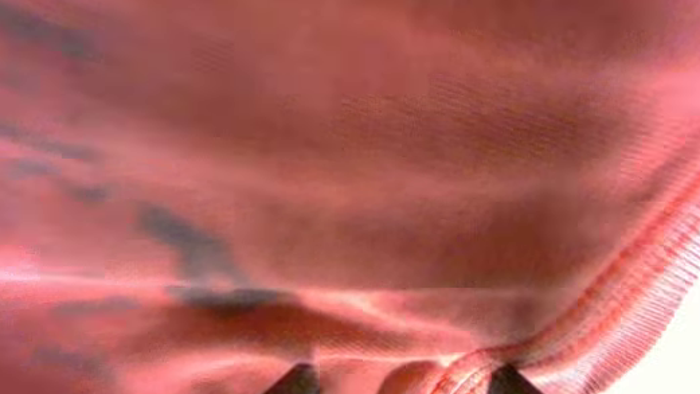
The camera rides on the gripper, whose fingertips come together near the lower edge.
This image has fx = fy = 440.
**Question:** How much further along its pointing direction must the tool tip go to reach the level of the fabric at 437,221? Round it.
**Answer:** about 1 centimetre

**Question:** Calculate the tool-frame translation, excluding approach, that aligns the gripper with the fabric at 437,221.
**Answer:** right: 0.7 cm, up: 3.4 cm

